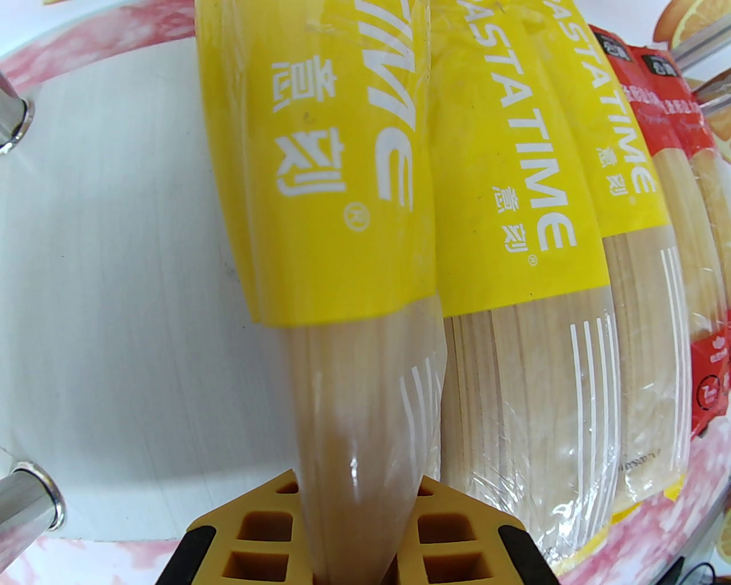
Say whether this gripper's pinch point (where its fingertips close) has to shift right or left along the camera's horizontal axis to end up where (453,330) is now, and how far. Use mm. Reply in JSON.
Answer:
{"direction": "right", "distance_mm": 34}

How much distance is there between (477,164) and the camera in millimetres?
115

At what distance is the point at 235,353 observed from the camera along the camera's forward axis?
11.9cm

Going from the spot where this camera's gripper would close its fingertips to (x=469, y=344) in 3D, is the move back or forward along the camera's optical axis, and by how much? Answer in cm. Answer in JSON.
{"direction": "forward", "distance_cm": 2.0}

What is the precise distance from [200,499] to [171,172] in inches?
4.46

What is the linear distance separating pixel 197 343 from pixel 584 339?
128 mm

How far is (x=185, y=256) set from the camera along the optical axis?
0.387ft

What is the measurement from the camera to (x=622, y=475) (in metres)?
0.123

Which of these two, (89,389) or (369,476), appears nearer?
(369,476)

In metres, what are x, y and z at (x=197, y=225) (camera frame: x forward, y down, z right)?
(0.120, -0.023, -0.052)

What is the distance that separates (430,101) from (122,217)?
11.3cm

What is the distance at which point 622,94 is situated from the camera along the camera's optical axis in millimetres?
131

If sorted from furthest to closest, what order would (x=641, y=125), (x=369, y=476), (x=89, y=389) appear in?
1. (x=641, y=125)
2. (x=89, y=389)
3. (x=369, y=476)

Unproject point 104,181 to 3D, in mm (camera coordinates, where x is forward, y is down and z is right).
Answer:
(112, -41, -91)

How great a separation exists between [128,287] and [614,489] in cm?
20.0

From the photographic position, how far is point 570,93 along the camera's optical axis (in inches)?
5.15

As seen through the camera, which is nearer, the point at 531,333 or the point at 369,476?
the point at 369,476

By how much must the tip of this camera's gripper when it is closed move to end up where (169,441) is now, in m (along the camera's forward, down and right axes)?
(0.018, 0.002, -0.056)

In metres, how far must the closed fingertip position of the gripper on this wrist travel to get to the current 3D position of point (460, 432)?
0.042

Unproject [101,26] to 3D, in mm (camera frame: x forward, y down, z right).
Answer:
(175, -199, -187)

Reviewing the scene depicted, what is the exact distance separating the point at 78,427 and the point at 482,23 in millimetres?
219

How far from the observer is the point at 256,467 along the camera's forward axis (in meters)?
0.115

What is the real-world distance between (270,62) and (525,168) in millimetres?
97

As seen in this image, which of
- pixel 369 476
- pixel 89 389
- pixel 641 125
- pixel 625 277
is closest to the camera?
pixel 369 476

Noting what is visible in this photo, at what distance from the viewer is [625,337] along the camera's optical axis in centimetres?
12.3

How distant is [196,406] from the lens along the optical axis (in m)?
0.113
